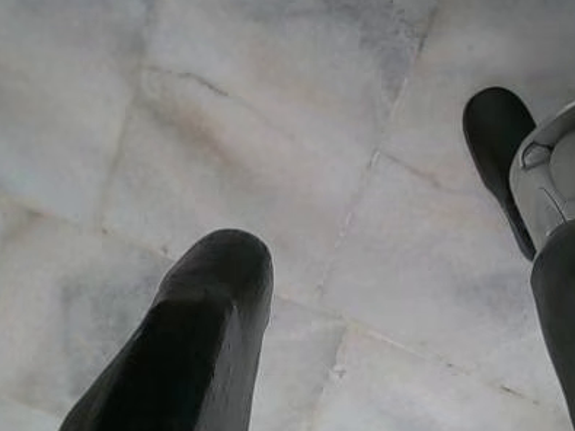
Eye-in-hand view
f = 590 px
How far is point (475, 389) from me, looking through this camera? Tell me briefly.
Depth: 607 millimeters.
How far would I have to move to get from point (389, 179) to point (26, 102) in a straight line? Tell me briefly.
394 millimeters
Which of point (19, 262) and point (389, 179) is the camera farther from? Answer in a sentence.
Point (19, 262) is farther.
Depth reading at point (303, 356)? Answer in a sentence.
It's roughly 638 millimeters from the lens.
Quick one: depth of point (251, 182)? Answer in a sentence.
It's roughly 620 millimeters from the lens.
